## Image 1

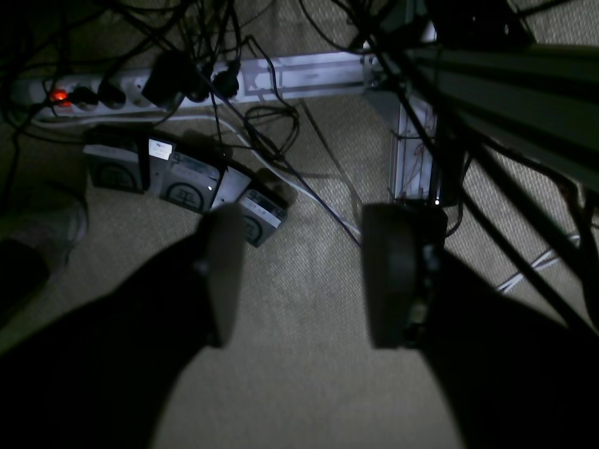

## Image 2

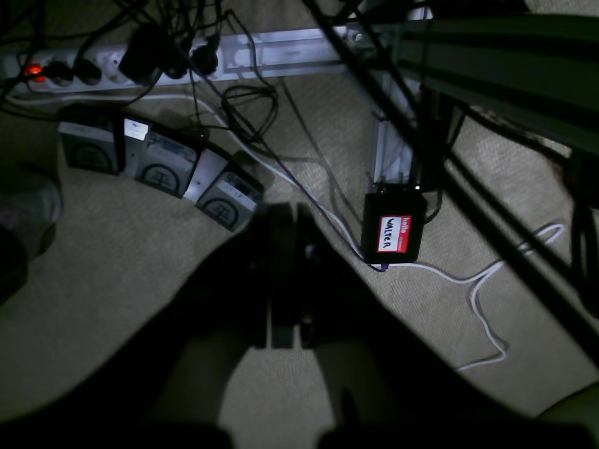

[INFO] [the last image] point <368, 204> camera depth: 599 mm
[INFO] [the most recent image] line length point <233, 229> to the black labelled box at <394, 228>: 292 mm
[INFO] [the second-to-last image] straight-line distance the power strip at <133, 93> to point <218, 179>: 186 mm
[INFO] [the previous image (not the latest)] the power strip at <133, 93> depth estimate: 485 mm
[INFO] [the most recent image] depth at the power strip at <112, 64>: 447 mm
